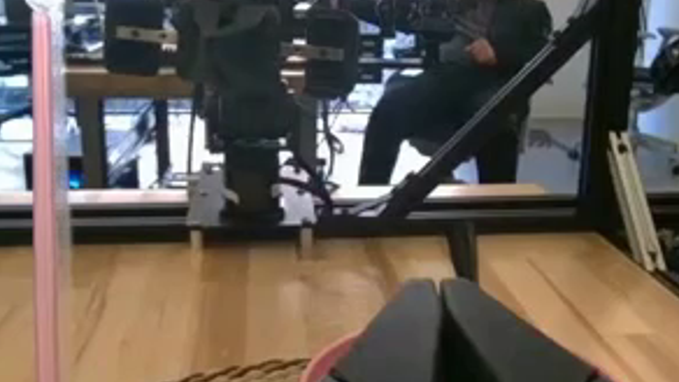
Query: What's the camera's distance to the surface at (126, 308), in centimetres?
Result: roughly 60.5 centimetres
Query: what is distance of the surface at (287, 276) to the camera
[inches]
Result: roughly 26.4 inches
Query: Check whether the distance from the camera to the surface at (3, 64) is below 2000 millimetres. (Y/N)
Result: N
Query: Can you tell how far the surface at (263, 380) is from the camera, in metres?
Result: roughly 0.485 metres
